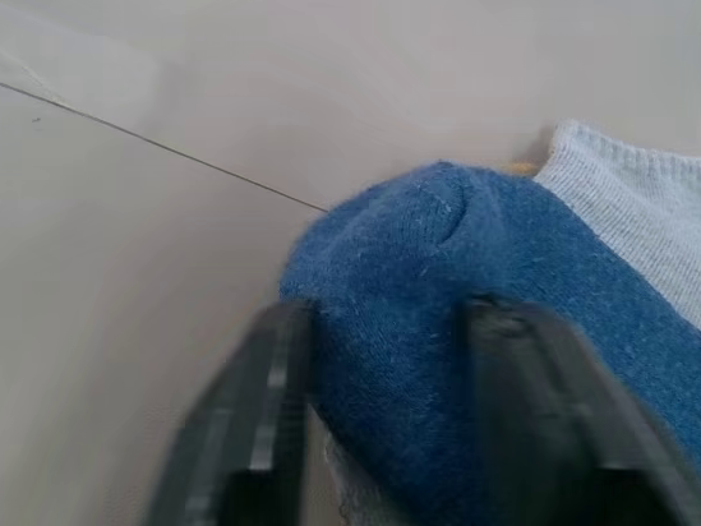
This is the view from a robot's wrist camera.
Find any sock. Give the pixel, then the depth in cm. (475, 272), 10.0 centimetres
Give me the range from the camera to the point at (52, 123). 14.1 centimetres.
Estimate the distance from the camera to the point at (424, 351). 9.3 centimetres.
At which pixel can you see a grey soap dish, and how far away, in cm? I don't see a grey soap dish.
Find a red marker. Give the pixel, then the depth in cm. I don't see a red marker.
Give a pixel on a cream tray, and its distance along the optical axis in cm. The camera can't see the cream tray from here.
